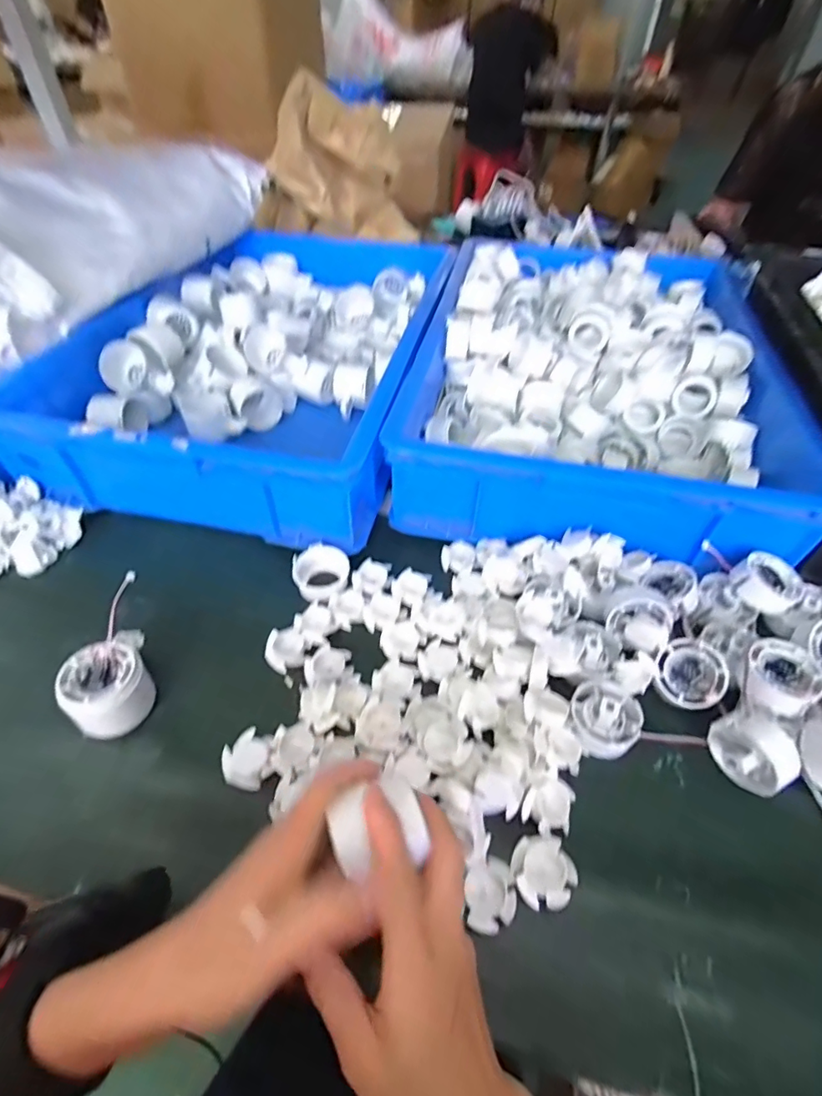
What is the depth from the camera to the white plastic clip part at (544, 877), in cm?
33.7
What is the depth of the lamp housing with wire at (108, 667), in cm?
41.6
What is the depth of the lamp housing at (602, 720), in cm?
40.1
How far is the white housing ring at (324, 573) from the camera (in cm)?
50.5
